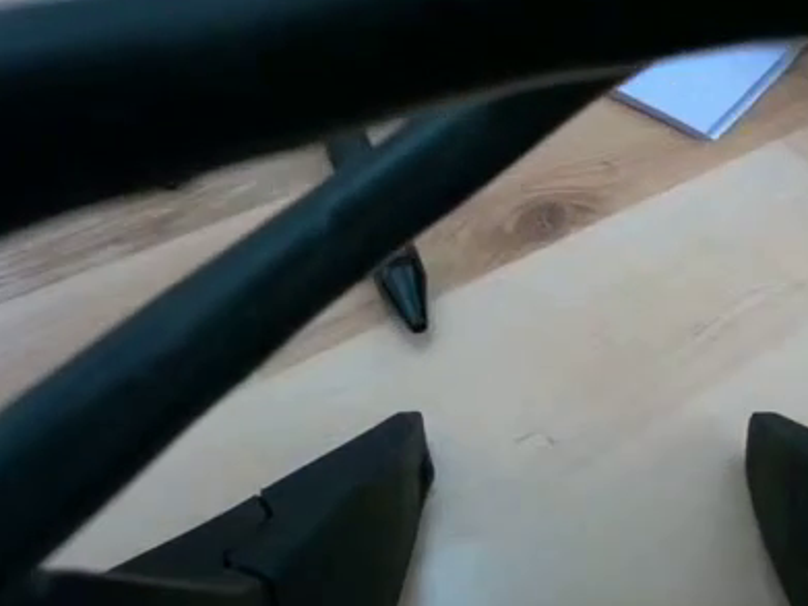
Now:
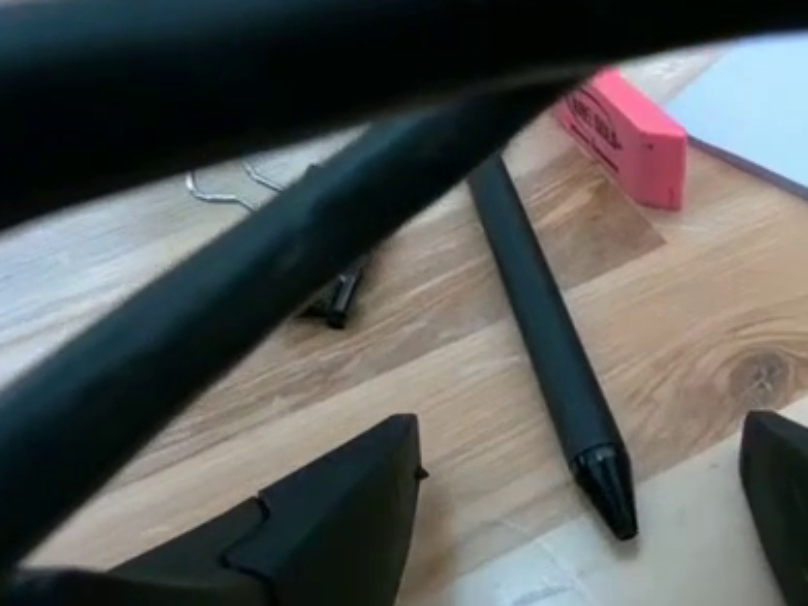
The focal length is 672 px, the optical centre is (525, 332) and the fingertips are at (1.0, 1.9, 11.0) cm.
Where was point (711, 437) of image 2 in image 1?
[497, 263]
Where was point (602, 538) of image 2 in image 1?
[403, 337]
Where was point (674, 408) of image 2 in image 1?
[470, 244]
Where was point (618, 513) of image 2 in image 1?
[413, 312]
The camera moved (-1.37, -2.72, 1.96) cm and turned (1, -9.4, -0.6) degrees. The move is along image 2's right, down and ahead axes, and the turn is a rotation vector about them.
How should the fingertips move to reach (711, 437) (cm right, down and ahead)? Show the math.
Match in image 1: (497, 263)
Lens distortion: small
Without the rotation = (497, 263) rotated by (-1, 9.4, 0.6) degrees = (608, 275)
Shift in y = 275 - 437 = -162 px
Pixels from centre = 275 - 332 = -57 px
Depth = (focal length * move down - pixels from centre * move ahead) / shift = (672 * (-2.72) - (-57) * 1.96) / (-162) = (-1827.84 - (-111.72)) / (-162) = -1716.12 / (-162) = 10.6 cm
Right of the camera = (x - centre x) * depth / focal length = (711 - 525) * 10.6 / 672 = 2.9 cm
Down from the camera = (y - centre y) * depth / focal length = (437 - 332) * 10.6 / 672 = 1.7 cm
Offset = (right, down, depth) - fingertips = (2.9, 1.7, 10.6) - (1.0, 1.9, 11.0) = (1.9, -0.2, -0.4) cm
Between the fingers? yes
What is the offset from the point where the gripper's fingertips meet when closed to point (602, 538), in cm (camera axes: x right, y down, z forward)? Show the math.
Match in image 1: (403, 337)
Lens distortion: small
Without the rotation = (403, 337) rotated by (-1, 9.4, 0.6) degrees = (514, 348)
Shift in y = 348 - 538 = -190 px
Pixels from centre = 348 - 332 = 16 px
Depth = (focal length * move down - pixels from centre * move ahead) / shift = (672 * (-2.72) - 16 * 1.96) / (-190) = (-1827.84 - 31.36) / (-190) = -1859.2 / (-190) = 9.8 cm
Right of the camera = (x - centre x) * depth / focal length = (602 - 525) * 9.8 / 672 = 1.1 cm
Down from the camera = (y - centre y) * depth / focal length = (538 - 332) * 9.8 / 672 = 3.0 cm
Offset = (right, down, depth) - fingertips = (1.1, 3.0, 9.8) - (1.0, 1.9, 11.0) = (0.1, 1.1, -1.2) cm
Between the fingers? yes
